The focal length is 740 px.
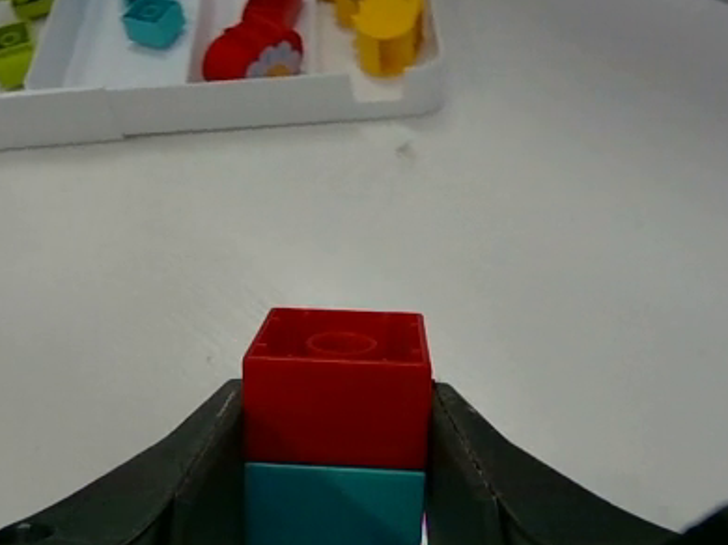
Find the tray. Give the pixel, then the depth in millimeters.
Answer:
(176, 116), 463 millimeters

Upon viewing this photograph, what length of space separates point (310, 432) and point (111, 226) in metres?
0.341

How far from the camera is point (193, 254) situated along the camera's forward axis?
414 millimetres

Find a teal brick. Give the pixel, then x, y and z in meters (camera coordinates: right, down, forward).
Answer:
(333,510), at (-0.005, 0.042, 0.127)

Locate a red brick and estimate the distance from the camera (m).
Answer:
(338, 381), 0.124 m

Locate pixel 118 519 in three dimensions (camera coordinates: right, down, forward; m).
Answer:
(-0.026, 0.027, 0.077)

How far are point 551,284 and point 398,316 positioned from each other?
257mm

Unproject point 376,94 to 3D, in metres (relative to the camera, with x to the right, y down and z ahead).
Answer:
(0.008, -0.115, 0.482)

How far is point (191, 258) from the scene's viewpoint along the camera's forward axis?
41.3cm

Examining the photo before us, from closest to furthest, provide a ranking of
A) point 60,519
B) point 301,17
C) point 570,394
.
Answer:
point 60,519
point 570,394
point 301,17

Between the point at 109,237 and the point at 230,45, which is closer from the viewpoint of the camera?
the point at 109,237

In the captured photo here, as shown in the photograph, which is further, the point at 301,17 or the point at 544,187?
the point at 301,17

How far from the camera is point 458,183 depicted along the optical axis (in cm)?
43.6

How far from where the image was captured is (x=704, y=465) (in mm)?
324

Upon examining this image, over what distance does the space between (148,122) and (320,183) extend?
12.1 cm

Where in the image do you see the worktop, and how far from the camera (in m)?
(715, 279), 0.384 m

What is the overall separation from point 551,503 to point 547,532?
0.040ft

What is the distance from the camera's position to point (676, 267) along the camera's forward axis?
1.279 ft

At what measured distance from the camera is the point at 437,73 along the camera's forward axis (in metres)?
0.454

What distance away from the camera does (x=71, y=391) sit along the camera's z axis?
36.4 cm

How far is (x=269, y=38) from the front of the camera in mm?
466
